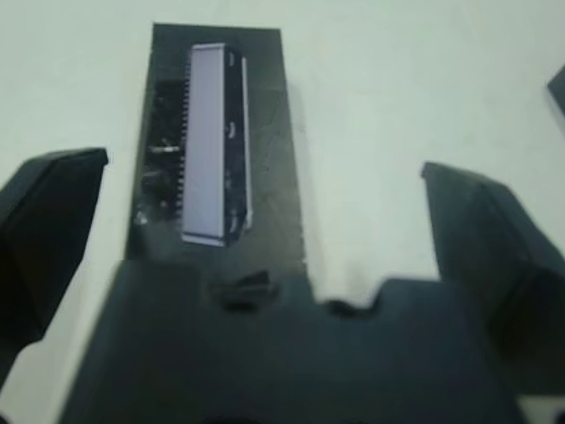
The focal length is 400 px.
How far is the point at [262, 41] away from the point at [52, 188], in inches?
4.4
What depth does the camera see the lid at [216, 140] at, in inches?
5.4
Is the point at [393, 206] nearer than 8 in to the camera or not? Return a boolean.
True
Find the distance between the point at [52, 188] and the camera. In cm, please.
8.4
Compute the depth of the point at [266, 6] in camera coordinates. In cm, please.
21.1
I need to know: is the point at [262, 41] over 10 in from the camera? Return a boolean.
False
